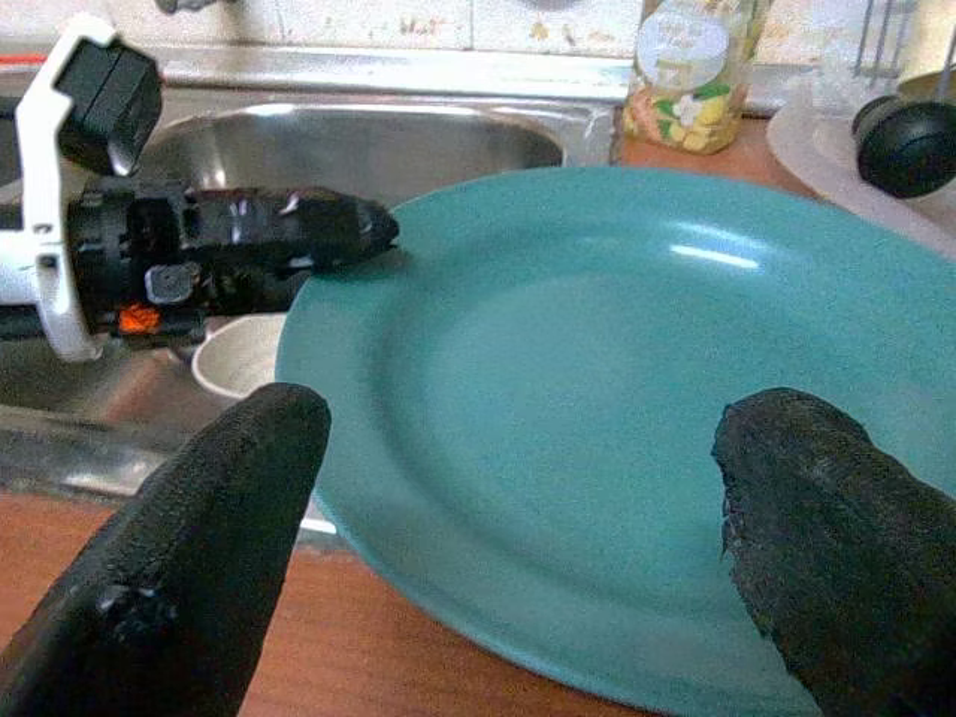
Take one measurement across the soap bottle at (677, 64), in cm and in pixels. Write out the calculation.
True size ≈ 7.5 cm
Endpoints: (636, 56), (747, 79)
Size in pixels = √((747 - 636)² + (79 - 56)²) = 113 px
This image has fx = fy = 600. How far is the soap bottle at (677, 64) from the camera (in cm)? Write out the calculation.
Depth = focal length × true size / size in pixels = 600 × 7.5 / 113 = 39.8 cm
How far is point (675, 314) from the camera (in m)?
0.235
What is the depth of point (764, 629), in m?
0.084
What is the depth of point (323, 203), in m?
0.210
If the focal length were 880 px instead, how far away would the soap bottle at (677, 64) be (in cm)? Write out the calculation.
Depth = focal length × true size / size in pixels = 880 × 7.5 / 113 = 58.4 cm
